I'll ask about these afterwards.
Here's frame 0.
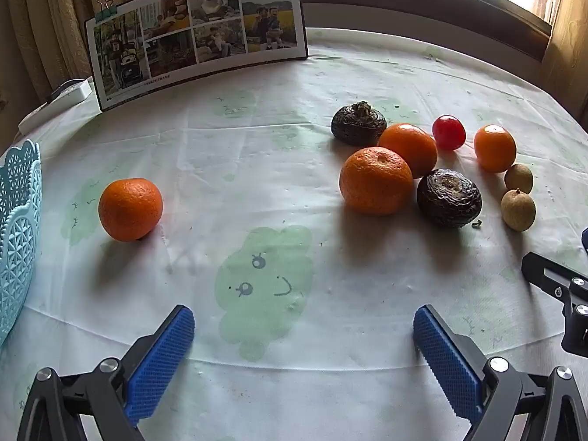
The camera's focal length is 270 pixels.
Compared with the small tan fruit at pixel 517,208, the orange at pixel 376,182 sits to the left in the photo.
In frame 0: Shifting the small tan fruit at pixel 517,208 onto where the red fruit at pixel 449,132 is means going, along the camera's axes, 22 millimeters to the left, 62 millimeters up and 47 millimeters forward.
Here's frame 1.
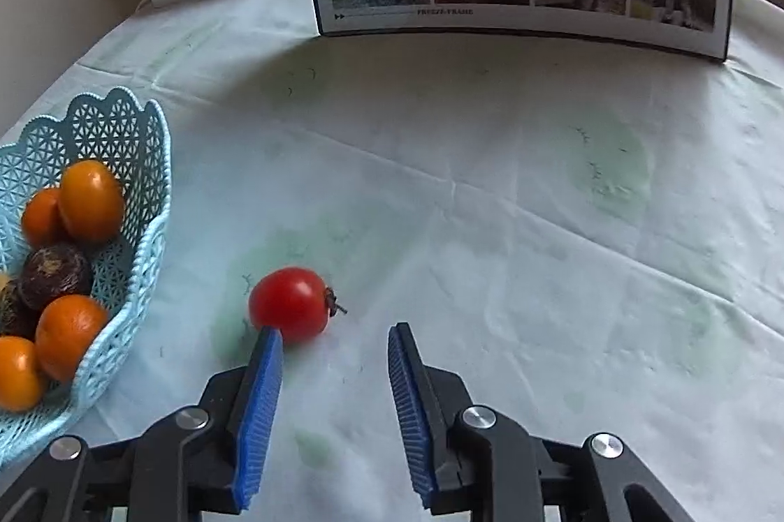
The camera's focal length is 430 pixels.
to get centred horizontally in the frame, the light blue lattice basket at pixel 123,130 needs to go right.
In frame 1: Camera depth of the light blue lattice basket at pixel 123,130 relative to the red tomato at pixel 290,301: farther.
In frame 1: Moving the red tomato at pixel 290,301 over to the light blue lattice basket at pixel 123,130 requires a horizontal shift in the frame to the left.
